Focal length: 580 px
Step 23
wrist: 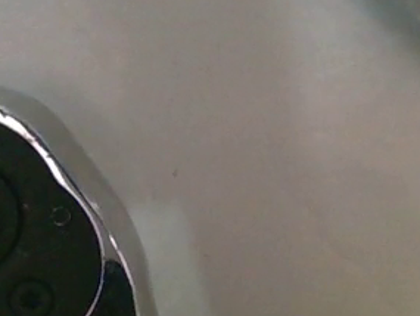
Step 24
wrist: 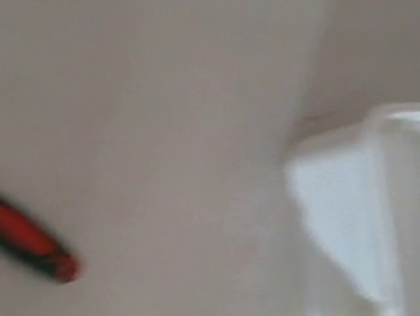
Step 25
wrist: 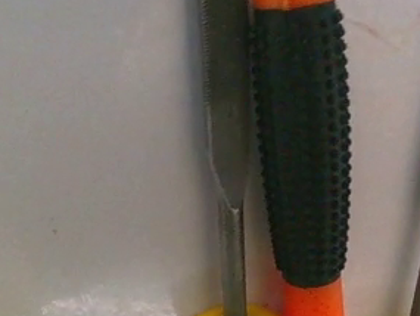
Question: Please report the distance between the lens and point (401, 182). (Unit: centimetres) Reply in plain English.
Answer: Point (401, 182) has a depth from the camera of 10.1 centimeters.

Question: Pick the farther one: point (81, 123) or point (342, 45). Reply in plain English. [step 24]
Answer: Of point (81, 123) and point (342, 45), the camera is farther from point (342, 45).

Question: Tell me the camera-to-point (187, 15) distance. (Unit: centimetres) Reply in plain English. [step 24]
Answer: The range from the camera to point (187, 15) is 32.7 centimeters.

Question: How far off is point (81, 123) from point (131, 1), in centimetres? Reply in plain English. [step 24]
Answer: A string stretched from point (131, 1) to point (81, 123) would measure 7.2 centimeters.

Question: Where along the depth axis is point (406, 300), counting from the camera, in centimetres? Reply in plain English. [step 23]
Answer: Looking through the camera, point (406, 300) is about 8.1 centimeters away.

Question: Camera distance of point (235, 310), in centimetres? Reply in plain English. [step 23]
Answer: The z-distance from the camera to point (235, 310) is 8.1 centimeters.

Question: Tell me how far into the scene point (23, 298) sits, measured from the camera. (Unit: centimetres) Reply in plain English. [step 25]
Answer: The distance from the camera to point (23, 298) is 9.0 centimeters.

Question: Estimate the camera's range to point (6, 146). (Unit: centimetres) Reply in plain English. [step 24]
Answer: Point (6, 146) sits 26.1 centimeters from the camera.

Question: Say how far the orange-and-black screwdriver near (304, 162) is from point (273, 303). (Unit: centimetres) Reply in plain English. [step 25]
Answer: The vector from the orange-and-black screwdriver near (304, 162) to point (273, 303) has a length of 3.0 centimeters.

